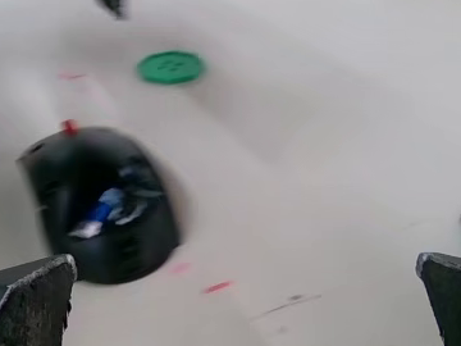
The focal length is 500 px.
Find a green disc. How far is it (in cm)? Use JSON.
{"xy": [169, 65], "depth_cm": 35.1}
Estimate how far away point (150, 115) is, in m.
0.314
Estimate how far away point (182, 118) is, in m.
0.310
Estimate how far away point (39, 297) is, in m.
0.082
